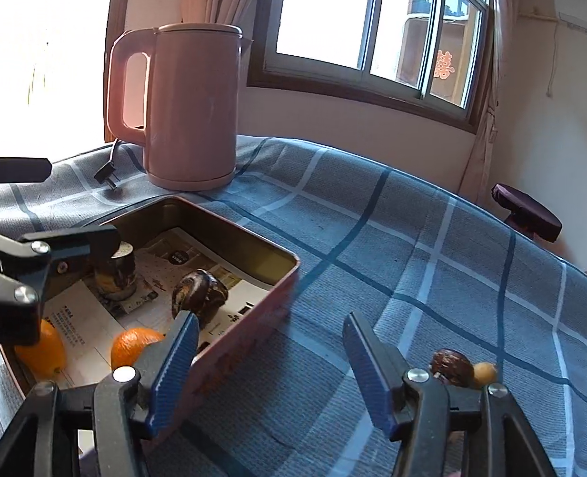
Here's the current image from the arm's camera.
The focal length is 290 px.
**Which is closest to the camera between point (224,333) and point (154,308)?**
point (224,333)

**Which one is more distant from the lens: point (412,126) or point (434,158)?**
point (434,158)

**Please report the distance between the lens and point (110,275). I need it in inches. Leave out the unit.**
7.3

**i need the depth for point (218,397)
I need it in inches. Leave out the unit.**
6.1

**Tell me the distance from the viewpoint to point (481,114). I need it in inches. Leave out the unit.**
70.3

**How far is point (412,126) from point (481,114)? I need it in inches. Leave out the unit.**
34.5

